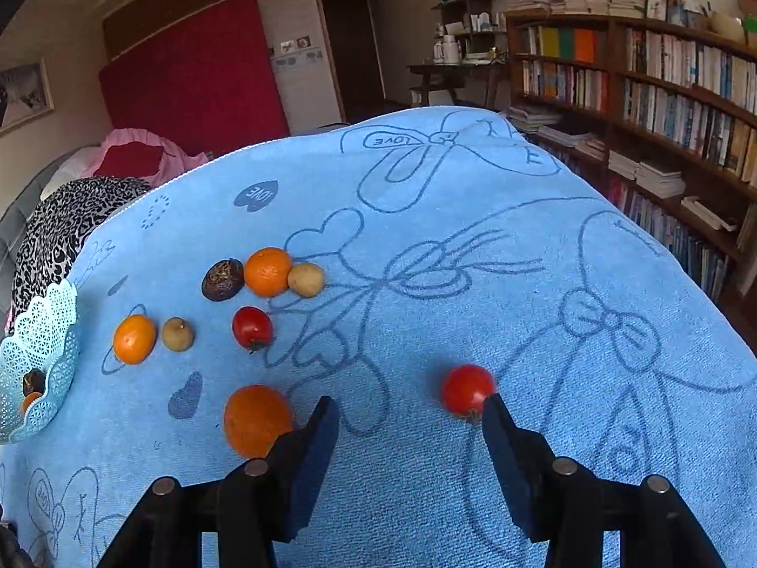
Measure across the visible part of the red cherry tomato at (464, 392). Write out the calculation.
Physical size ~ 2.6 cm
Opposite edges: (450, 413), (482, 367)
Size in the image = sqrt((482 - 450)**2 + (413 - 367)**2) = 56 px
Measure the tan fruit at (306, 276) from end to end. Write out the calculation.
Physical size ~ 2.4 cm
Opposite edges: (306, 262), (306, 297)
Size in the image = 297 - 262 = 35 px
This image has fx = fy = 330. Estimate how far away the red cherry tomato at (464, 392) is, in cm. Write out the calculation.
Depth = focal length * physical size / size in the image = 330 * 2.6 / 56 = 15.3 cm
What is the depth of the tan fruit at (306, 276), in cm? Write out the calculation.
Depth = focal length * physical size / size in the image = 330 * 2.4 / 35 = 22.6 cm
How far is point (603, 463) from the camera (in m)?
0.13
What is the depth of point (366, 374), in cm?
18.4
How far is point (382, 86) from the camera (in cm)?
457.2
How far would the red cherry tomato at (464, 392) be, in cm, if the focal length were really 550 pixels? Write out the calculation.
Depth = focal length * physical size / size in the image = 550 * 2.6 / 56 = 25.5 cm
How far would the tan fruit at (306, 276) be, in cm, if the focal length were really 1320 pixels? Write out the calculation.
Depth = focal length * physical size / size in the image = 1320 * 2.4 / 35 = 90.5 cm
